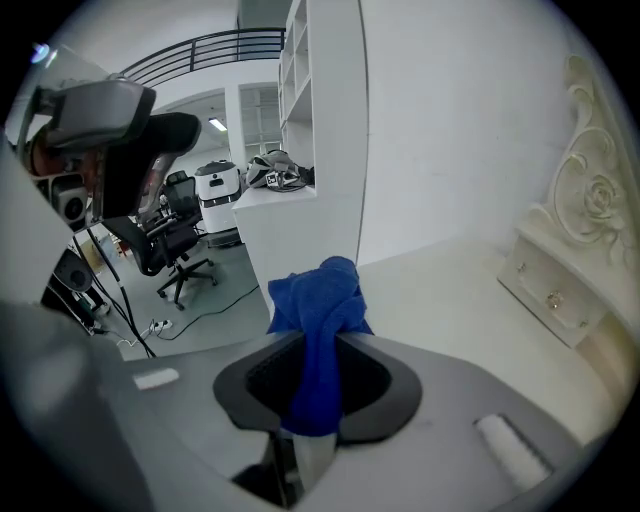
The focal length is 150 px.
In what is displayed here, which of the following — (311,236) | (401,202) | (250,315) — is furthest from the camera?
(250,315)

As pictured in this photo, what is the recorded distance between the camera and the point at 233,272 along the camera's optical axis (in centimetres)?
138.7

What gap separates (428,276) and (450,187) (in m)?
0.329

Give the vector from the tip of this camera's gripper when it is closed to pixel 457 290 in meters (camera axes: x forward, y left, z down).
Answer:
(0.047, -0.184, -0.009)

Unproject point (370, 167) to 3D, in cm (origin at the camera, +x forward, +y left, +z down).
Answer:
(60.9, -22.6, -40.2)

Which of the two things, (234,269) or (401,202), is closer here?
(401,202)

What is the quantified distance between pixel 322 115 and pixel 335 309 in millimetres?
682

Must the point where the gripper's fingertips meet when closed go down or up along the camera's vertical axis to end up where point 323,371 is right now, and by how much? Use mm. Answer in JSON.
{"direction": "down", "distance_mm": 22}

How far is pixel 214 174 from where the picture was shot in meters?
1.379

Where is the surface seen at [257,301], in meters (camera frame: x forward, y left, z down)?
(1.090, 0.486, 0.349)

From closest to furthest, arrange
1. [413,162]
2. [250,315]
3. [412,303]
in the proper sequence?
[412,303], [413,162], [250,315]

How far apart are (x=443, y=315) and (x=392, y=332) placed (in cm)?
6.5

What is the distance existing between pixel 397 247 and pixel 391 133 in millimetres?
446

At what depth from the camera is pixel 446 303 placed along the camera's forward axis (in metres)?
0.140

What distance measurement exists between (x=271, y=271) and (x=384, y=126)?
0.822 metres

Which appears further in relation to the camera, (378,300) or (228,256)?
(228,256)

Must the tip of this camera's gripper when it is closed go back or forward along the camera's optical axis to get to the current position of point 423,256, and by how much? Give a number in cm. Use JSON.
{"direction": "forward", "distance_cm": 11.3}

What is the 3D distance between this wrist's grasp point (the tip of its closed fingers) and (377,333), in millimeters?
63

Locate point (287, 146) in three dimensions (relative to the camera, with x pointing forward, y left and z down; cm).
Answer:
(102.2, 26.0, -86.4)

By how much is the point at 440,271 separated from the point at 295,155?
1248mm

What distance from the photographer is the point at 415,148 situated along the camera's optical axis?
379 mm

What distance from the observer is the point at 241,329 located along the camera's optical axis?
893mm

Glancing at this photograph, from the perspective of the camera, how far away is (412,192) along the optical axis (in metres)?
0.446

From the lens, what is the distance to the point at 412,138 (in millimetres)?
374

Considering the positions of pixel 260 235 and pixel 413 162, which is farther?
pixel 260 235

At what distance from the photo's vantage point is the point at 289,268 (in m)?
0.773

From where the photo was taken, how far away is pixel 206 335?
0.831 meters
